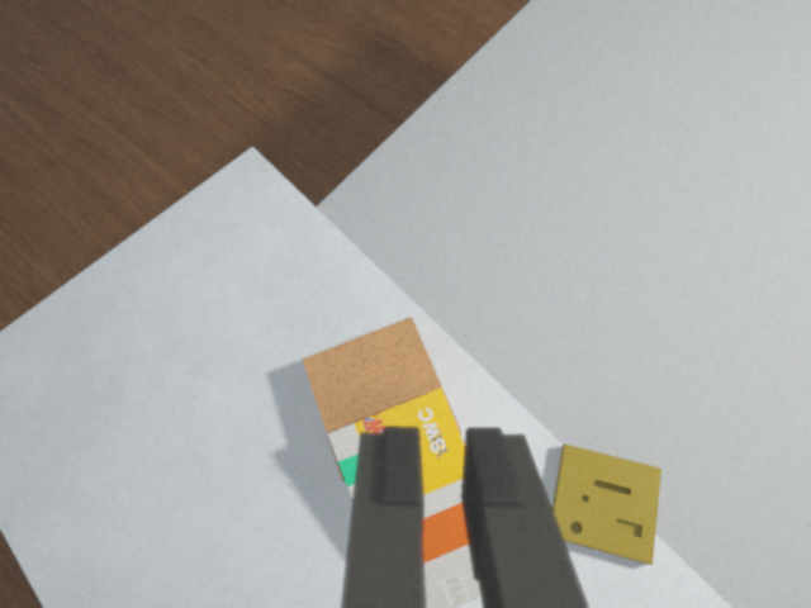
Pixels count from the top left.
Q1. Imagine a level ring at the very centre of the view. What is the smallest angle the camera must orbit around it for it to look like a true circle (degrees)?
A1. 24°

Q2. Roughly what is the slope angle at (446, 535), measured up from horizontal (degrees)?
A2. 15°

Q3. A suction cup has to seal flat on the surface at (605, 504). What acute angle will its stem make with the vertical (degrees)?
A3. 0°

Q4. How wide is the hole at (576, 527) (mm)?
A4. 8 mm

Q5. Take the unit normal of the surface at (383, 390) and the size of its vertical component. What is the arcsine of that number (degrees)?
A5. 90°

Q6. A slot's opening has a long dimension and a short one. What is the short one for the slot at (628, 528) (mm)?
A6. 8 mm

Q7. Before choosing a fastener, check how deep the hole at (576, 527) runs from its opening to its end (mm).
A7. 8 mm

